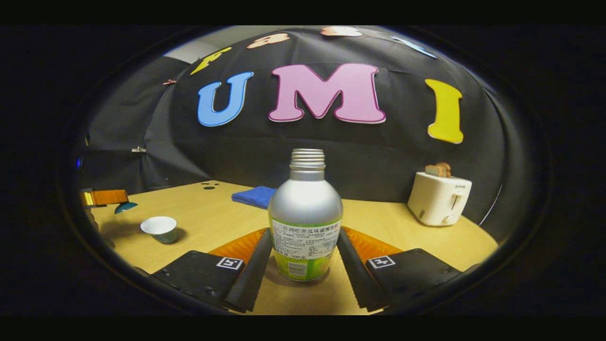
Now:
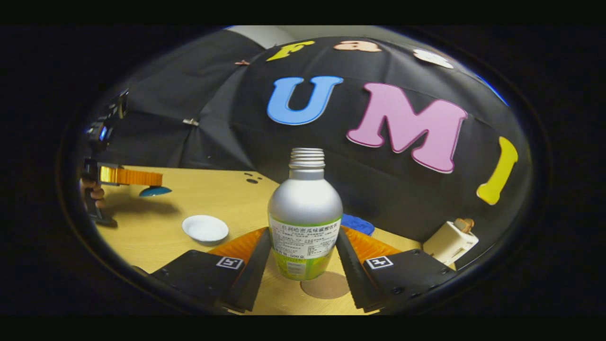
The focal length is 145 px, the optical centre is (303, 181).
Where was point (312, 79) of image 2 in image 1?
[228, 80]
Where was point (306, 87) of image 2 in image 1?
[224, 89]
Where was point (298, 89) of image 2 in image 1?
[218, 92]
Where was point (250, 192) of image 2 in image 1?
[208, 201]
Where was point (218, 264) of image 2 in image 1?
on the gripper
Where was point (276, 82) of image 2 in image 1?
[200, 92]
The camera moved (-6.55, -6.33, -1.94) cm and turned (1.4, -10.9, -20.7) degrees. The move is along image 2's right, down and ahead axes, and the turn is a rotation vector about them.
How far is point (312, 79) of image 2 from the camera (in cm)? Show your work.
Match in image 1: (228, 80)
Lens distortion: too large to triangulate
Depth ≈ 36.4 cm
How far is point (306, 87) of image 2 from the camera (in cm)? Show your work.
Match in image 1: (224, 89)
Lens distortion: too large to triangulate
Depth ≈ 38.5 cm
